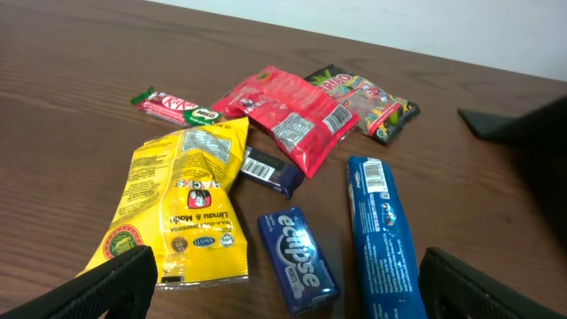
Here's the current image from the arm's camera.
[INFO] nearest pick (the surface at <381, 167>, the surface at <451, 99>): surface at <381, 167>
[INFO] nearest pick (the surface at <394, 164>, the surface at <214, 263>): surface at <214, 263>
[INFO] nearest pick (the surface at <323, 278>, the surface at <91, 132>): surface at <323, 278>
[INFO] Euclidean the surface at <91, 132>–the surface at <451, 99> (cm): 50.3
